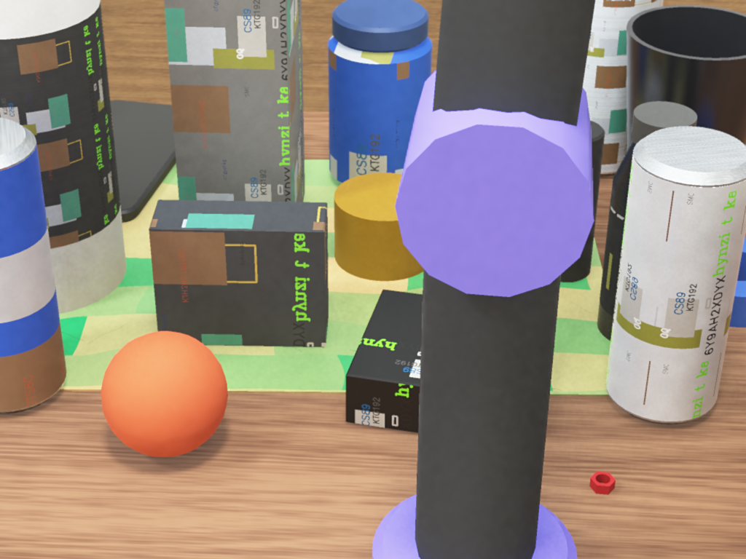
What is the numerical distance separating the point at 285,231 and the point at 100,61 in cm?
12.9

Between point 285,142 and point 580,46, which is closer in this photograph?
point 580,46

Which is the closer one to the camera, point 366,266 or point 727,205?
point 727,205

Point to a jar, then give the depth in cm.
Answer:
(375,84), 80.8 cm

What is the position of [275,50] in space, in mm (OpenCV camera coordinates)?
(-49, -116, 710)

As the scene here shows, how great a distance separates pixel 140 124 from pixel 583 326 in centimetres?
34.3

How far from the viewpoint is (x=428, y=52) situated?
81.8cm

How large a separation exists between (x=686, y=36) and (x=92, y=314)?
0.378 m

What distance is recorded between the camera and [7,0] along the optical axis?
0.645 meters

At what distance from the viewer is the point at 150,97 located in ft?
8.920

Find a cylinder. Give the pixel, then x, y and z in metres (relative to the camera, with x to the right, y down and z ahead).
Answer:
[371, 229], at (-0.001, -0.027, 0.753)

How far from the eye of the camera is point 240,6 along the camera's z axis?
0.698m

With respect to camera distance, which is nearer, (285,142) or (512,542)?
(512,542)

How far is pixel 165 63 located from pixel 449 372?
247.2 centimetres

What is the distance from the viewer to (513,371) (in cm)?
47.3

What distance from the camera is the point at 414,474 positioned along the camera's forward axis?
63.1 centimetres

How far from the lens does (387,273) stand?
0.766 m

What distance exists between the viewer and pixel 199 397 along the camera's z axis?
0.612 m

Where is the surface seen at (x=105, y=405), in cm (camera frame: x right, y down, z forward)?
(-11.8, 5.6, 61.8)
